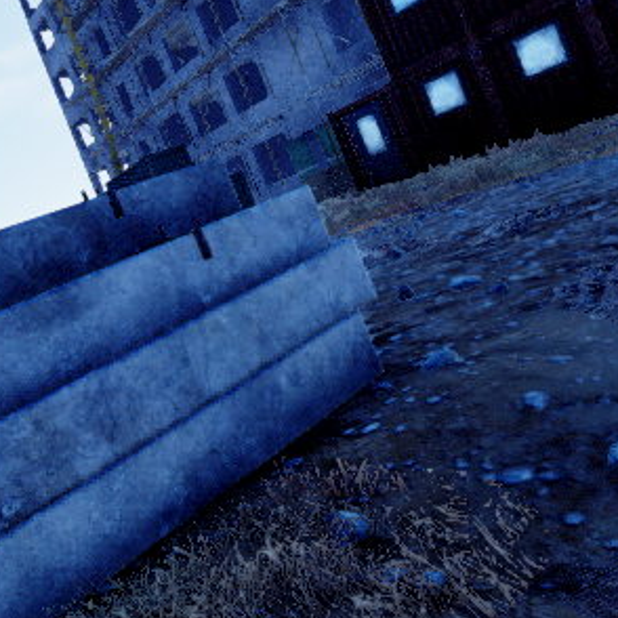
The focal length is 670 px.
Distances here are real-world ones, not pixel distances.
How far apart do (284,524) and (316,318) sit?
1299 millimetres

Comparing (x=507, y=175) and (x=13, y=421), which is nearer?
(x=13, y=421)

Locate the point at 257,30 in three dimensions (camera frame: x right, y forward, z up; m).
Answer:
(-2.40, 29.65, 12.90)

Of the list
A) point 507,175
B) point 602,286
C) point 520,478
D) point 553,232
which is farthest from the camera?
point 507,175

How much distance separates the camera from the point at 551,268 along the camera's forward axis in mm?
4845

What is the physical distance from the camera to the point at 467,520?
2396mm

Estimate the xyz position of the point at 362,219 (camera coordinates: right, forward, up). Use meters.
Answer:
(0.95, 13.02, 1.76)

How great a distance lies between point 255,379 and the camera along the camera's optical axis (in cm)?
335

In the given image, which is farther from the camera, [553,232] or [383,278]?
[383,278]

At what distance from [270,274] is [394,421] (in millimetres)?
978

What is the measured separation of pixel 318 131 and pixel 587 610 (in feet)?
94.2

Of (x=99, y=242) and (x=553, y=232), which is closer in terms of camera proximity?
(x=99, y=242)

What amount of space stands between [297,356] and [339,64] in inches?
1057

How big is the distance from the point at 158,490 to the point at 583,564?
1.61 m

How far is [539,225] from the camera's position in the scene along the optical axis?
20.9ft

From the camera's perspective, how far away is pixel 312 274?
3.72m

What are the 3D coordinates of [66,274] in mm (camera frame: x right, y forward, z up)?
(-1288, 3407, 185)

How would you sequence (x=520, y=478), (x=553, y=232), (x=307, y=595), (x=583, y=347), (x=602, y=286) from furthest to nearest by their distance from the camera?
(x=553, y=232) > (x=602, y=286) > (x=583, y=347) > (x=520, y=478) > (x=307, y=595)

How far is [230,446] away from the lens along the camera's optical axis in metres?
3.20

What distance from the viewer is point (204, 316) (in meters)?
3.20

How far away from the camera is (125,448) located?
112 inches

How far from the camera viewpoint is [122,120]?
1684 inches

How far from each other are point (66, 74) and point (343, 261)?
52.3m
